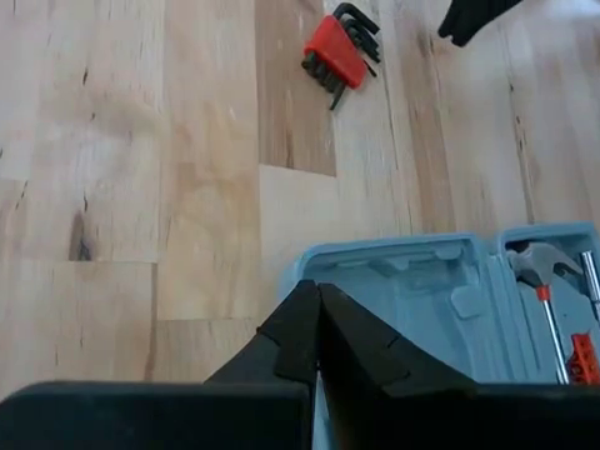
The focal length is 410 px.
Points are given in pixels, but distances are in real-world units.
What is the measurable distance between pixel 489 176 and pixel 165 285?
0.739 feet

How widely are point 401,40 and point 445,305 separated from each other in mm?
166

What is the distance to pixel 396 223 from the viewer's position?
22.0 cm

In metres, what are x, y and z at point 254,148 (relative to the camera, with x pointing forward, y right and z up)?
(0.182, -0.021, 0.035)

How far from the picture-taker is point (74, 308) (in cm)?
12.9

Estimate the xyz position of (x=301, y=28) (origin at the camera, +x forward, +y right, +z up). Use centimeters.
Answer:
(21.5, 0.1, 10.4)

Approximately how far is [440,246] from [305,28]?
13.3 cm

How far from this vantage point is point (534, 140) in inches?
12.67

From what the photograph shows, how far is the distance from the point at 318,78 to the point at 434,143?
88 millimetres

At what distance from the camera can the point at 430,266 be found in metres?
0.206

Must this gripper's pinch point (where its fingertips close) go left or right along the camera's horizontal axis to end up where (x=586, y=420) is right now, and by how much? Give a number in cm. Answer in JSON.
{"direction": "right", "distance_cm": 2.1}

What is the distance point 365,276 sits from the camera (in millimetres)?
188

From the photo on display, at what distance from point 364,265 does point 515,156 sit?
18.6 centimetres

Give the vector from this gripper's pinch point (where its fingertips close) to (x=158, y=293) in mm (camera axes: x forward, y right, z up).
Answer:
(35, -56, -5)

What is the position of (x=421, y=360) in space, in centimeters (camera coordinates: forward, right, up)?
(6.5, 1.9, -2.2)

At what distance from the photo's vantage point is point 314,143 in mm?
201

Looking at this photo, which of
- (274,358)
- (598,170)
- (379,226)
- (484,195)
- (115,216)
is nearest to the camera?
(274,358)

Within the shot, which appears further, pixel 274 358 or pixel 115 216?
pixel 115 216

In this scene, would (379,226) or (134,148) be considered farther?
(379,226)

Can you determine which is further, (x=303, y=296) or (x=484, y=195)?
(x=484, y=195)

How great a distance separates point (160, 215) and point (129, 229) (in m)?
0.013

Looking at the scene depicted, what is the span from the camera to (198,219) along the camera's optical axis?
0.523ft

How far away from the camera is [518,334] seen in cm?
21.2

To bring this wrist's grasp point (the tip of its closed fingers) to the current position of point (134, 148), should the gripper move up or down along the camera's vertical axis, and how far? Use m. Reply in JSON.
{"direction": "up", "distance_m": 0.049}

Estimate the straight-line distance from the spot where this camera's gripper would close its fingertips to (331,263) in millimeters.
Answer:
55

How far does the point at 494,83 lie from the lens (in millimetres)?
309

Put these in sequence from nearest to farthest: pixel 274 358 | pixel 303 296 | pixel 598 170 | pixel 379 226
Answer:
pixel 274 358 < pixel 303 296 < pixel 379 226 < pixel 598 170
